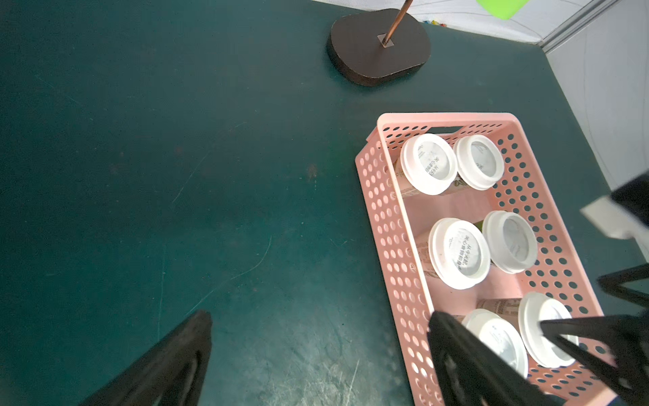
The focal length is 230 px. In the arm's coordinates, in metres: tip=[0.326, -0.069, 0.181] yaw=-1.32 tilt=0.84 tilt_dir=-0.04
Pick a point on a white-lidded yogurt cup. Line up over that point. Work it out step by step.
White-lidded yogurt cup: at (427, 162)
Going straight down, the gripper lands at: (273, 296)
Gap right in the picture ≈ 0.166 m
Gap up in the picture ≈ 0.142 m
Picture right, in the arm's axes = (cos(yaw), sin(yaw)) = (cos(-1.32), sin(-1.32)) = (0.248, -0.969)
Picture up, in the arm's axes = (-sin(yaw), cos(yaw)) = (0.969, 0.248)
Move = gap right × picture right + gap up × picture up = 0.166 × (0.248, -0.969) + 0.142 × (0.969, 0.248) = (0.179, -0.126) m
New position = tip + move = (0.326, -0.069) + (0.179, -0.126) = (0.505, -0.195) m
Distance to move = √(0.179² + (-0.126)²) = 0.219 m
Lined up to begin with (within 0.02 m)? 0.219 ≥ 0.02, so no
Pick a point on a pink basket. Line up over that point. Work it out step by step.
Pink basket: at (400, 219)
Going straight down, the gripper lands at: (273, 296)
Gap right in the picture ≈ 0.122 m
Gap up in the picture ≈ 0.075 m
Picture right, in the arm's axes = (cos(yaw), sin(yaw)) = (cos(-1.32), sin(-1.32)) = (0.248, -0.969)
Picture up, in the arm's axes = (-sin(yaw), cos(yaw)) = (0.969, 0.248)
Move = gap right × picture right + gap up × picture up = 0.122 × (0.248, -0.969) + 0.075 × (0.969, 0.248) = (0.103, -0.100) m
New position = tip + move = (0.326, -0.069) + (0.103, -0.100) = (0.429, -0.169) m
Distance to move = √(0.103² + (-0.100)²) = 0.144 m
Lined up to begin with (within 0.02 m)? 0.144 ≥ 0.02, so no
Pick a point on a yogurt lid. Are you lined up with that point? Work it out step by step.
Yogurt lid: at (481, 165)
Going straight down, the gripper lands at: (273, 296)
Gap right in the picture ≈ 0.252 m
Gap up in the picture ≈ 0.149 m
Picture right, in the arm's axes = (cos(yaw), sin(yaw)) = (cos(-1.32), sin(-1.32)) = (0.248, -0.969)
Picture up, in the arm's axes = (-sin(yaw), cos(yaw)) = (0.969, 0.248)
Move = gap right × picture right + gap up × picture up = 0.252 × (0.248, -0.969) + 0.149 × (0.969, 0.248) = (0.207, -0.207) m
New position = tip + move = (0.326, -0.069) + (0.207, -0.207) = (0.533, -0.276) m
Distance to move = √(0.207² + (-0.207)²) = 0.293 m
Lined up (within 0.02 m)? 0.293 ≥ 0.02, so no
